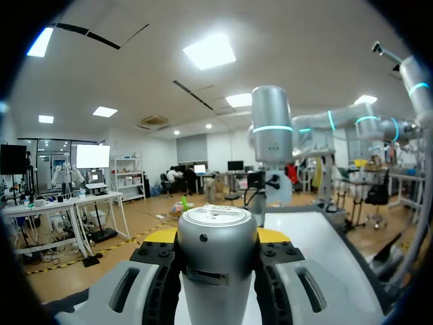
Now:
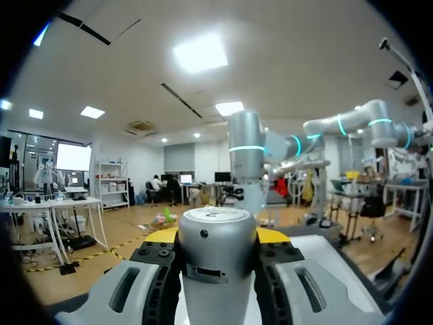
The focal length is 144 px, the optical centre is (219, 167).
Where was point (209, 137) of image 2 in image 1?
[220, 128]
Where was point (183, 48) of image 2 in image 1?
[193, 47]
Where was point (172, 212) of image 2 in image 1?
[188, 201]
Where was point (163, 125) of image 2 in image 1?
[175, 119]
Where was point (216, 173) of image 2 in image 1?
[228, 162]
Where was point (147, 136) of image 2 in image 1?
[159, 130]
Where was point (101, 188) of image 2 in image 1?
[117, 183]
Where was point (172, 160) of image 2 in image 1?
[185, 152]
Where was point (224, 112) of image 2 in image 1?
[235, 104]
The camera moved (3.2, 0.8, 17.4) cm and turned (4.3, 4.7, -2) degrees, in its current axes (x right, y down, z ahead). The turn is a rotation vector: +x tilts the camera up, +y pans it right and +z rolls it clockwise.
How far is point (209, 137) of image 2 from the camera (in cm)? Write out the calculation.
Same point in image 1: (220, 128)
Lens distortion: small
Without the rotation = (220, 128) rotated by (-4.3, -4.7, 2) degrees = (209, 139)
Parallax in y = 139 - 137 = 2 px, too small to triangulate
Estimated depth ~ 516.7 cm
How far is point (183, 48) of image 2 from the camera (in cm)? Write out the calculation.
Same point in image 1: (193, 47)
Lens distortion: too large to triangulate
Estimated depth ~ 126.0 cm
